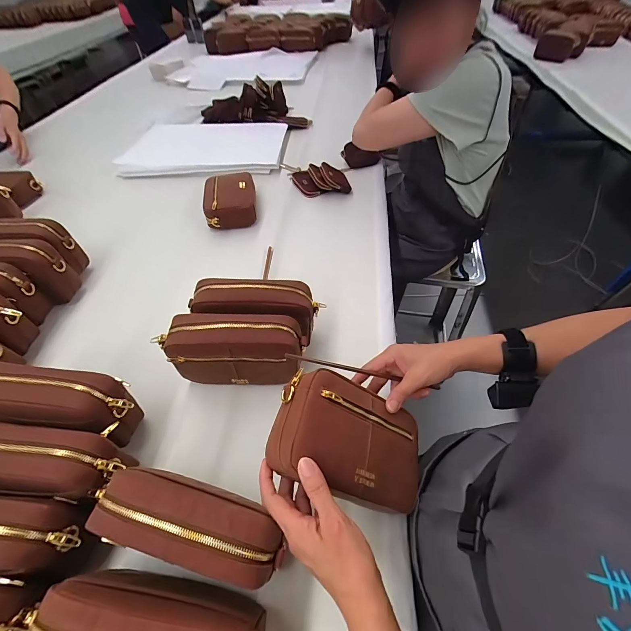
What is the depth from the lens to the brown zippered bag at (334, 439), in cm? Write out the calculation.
Edges: (270, 429), (419, 479)
Physical span across the view ≈ 19.1 cm
Apparent span = √((419 − 270)² + (479 − 429)²) = 157 px
Focal length ≈ 310 px
Distance from the camera = focal length × physical span / apparent span = 310 × 19.1 / 157 = 37.7 cm
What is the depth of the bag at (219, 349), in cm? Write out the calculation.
Edges: (154, 341), (301, 341)
Physical span across the view ≈ 22.6 cm
Apparent span = 301 − 154 = 147 px
Distance from the camera = focal length × physical span / apparent span = 310 × 22.6 / 147 = 47.7 cm
